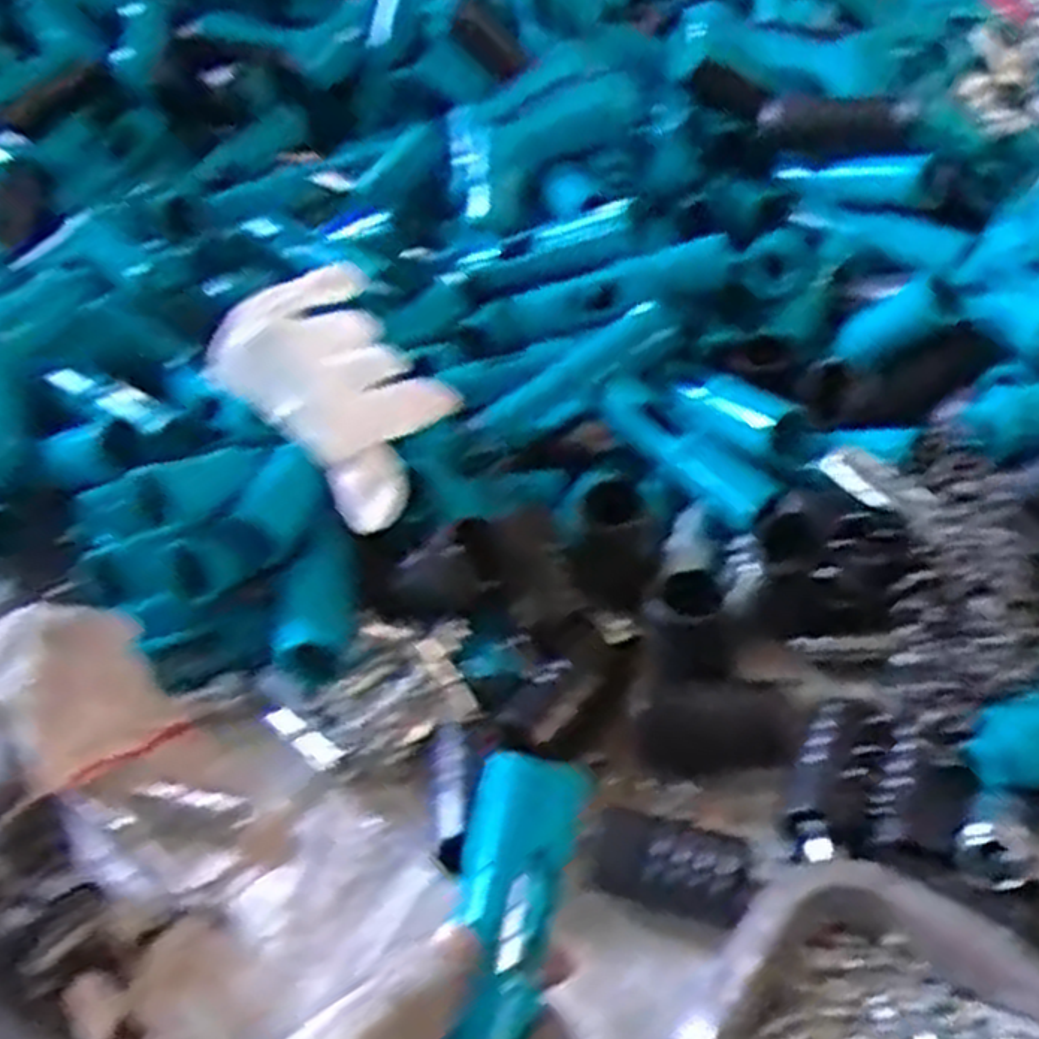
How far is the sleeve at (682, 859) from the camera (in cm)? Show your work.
Edge pixels: (587, 844), (758, 889)
Real size ≈ 6.8 cm
Size in pixels = sqrt((758 - 587)^2 + (889 - 844)^2) = 177 px
Focal length ≈ 1180 px
Depth = focal length * real size / size in pixels = 1180 * 6.8 / 177 = 45.3 cm
